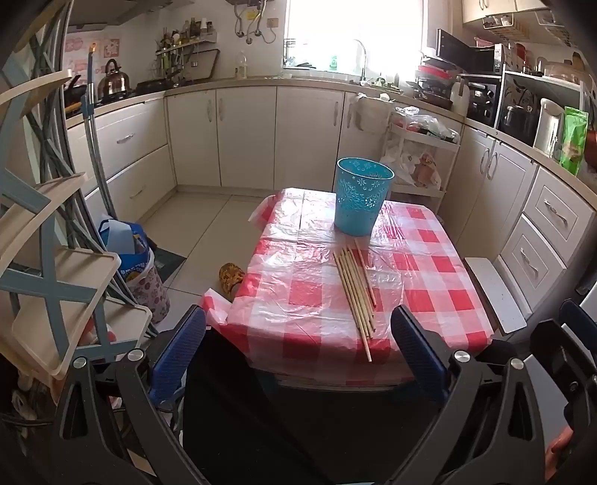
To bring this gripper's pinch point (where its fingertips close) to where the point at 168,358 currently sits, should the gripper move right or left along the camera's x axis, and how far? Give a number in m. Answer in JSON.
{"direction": "left", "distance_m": 0.049}

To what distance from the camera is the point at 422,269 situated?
0.456 m

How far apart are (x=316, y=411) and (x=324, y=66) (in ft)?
6.621

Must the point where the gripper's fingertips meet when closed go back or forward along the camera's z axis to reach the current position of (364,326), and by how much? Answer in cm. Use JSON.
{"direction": "forward", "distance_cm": 20.4}

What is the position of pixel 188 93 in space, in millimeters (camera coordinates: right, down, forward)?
(-661, -911, 1072)

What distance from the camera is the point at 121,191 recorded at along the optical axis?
94.9 centimetres

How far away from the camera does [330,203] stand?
0.652 metres

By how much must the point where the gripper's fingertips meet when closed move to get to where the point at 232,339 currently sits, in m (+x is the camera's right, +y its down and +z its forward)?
(-0.101, 0.117, 0.199)

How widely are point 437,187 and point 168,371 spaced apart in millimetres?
1311

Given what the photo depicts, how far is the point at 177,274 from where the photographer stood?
950 mm

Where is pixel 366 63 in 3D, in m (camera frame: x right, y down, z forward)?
(0.540, -1.377, 1.314)

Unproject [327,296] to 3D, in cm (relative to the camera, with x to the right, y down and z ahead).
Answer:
(5.3, 9.3, 38.9)

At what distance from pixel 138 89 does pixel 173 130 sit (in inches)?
20.07

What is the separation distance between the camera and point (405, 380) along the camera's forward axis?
345 millimetres

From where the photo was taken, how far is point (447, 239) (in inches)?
21.58

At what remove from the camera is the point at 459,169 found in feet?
3.456

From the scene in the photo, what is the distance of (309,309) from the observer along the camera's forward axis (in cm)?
36.3

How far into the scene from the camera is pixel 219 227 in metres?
1.246

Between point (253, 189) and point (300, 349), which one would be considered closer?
point (300, 349)

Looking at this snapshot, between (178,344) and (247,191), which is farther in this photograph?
(247,191)

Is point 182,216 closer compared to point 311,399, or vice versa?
point 311,399

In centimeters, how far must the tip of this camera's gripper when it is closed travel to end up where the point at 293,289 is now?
26.9

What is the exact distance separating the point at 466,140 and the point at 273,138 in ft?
3.760

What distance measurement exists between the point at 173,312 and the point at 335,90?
4.296 feet

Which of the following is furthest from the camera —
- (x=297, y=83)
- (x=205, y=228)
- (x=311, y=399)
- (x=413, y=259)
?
(x=205, y=228)

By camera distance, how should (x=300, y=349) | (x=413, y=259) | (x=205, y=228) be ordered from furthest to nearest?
(x=205, y=228) > (x=413, y=259) > (x=300, y=349)

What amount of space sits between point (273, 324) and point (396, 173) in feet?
3.210
